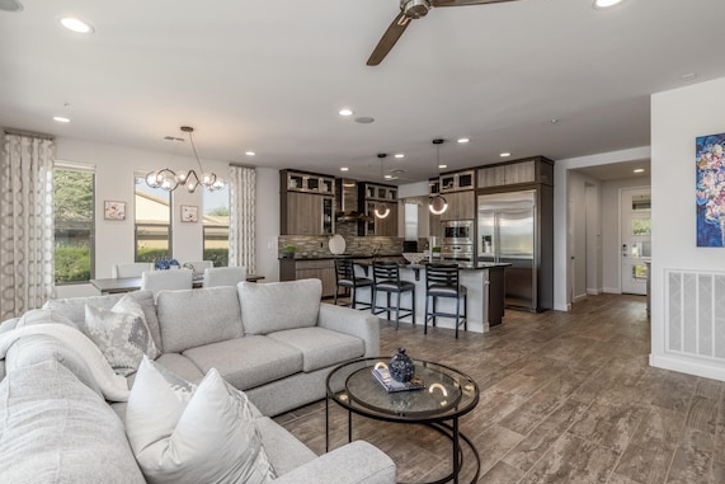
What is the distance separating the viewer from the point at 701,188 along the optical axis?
11.5ft

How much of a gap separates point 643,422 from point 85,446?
3290 mm

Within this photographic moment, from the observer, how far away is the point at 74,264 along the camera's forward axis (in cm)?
518

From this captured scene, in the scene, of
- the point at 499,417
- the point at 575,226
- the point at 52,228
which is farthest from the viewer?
the point at 575,226

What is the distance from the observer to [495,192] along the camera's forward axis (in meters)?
7.00

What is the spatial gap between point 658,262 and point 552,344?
1422mm

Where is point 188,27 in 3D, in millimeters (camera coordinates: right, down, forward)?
(-1188, -1461, 2445)

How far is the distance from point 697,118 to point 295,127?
4173 mm

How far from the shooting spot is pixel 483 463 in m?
2.14

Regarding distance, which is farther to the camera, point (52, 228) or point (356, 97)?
point (52, 228)

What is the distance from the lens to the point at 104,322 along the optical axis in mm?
2129

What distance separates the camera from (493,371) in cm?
358

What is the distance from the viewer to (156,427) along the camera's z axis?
3.28 feet

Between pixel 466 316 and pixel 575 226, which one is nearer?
pixel 466 316

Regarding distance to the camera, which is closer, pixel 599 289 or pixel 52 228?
pixel 52 228

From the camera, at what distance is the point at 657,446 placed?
2.34m

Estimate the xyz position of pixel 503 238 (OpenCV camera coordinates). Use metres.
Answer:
(2.58, -0.07, 6.84)

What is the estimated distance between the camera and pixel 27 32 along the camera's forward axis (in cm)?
245

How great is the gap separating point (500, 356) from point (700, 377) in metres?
1.70

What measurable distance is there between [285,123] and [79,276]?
3839mm

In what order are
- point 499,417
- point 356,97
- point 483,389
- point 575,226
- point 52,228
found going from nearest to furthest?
point 499,417
point 483,389
point 356,97
point 52,228
point 575,226

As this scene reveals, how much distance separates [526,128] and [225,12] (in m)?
3.97

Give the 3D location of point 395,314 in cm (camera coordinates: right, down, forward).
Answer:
(51, 114, 575)
